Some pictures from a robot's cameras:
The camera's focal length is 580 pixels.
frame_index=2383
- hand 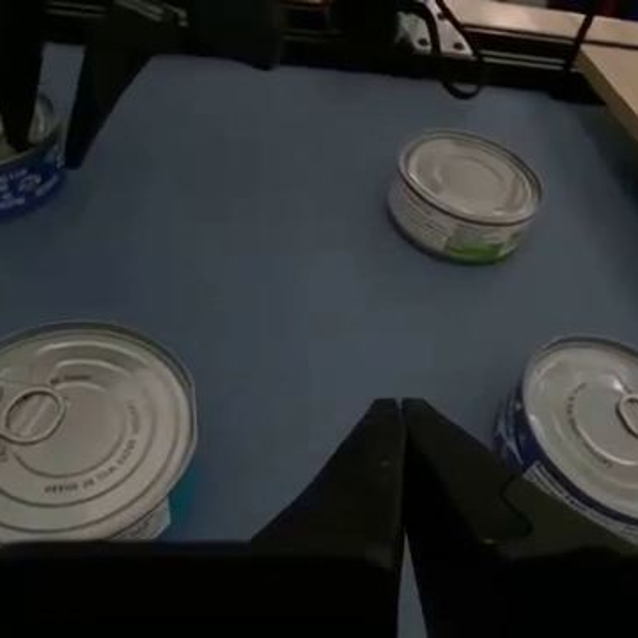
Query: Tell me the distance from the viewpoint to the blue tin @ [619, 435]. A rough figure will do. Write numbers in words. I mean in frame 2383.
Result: two hundred thirty millimetres
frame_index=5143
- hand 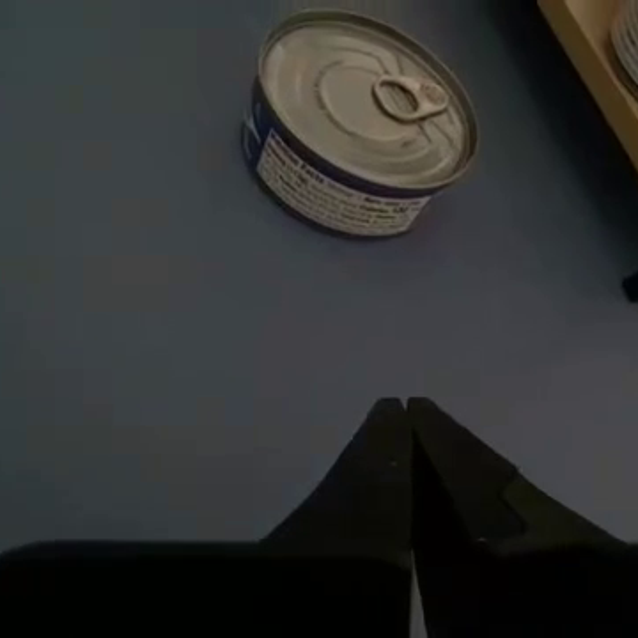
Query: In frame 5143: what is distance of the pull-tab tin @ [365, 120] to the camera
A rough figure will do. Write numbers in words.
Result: two hundred one millimetres
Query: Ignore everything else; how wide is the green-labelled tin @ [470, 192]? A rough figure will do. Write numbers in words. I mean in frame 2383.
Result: seventy-eight millimetres
